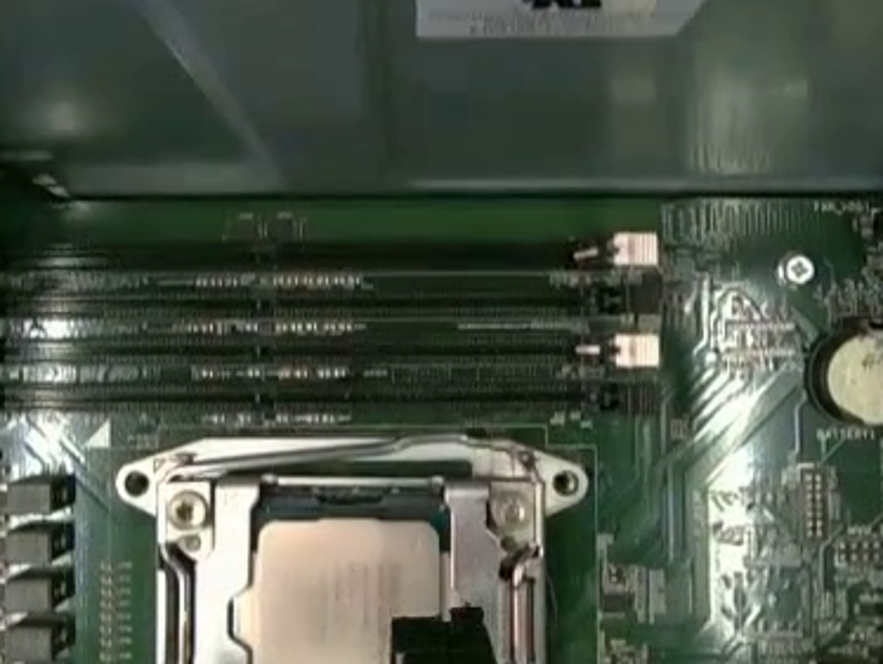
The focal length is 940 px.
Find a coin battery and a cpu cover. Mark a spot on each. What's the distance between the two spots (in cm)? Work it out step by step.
Coin battery: pixel (865, 379), depth ≈ 20.1 cm
Cpu cover: pixel (345, 483), depth ≈ 19.9 cm
Offset in the image plane ≈ 11.4 cm
Depth offset = 20.1 - 19.9 = 0.2 cm
Distance = sqrt(offset in the image plane^2 + depth offset^2) = sqrt(11.4^2 + 0.2^2) = 11.4 cm
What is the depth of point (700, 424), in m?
0.206
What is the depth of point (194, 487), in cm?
20.1
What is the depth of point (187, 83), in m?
0.130
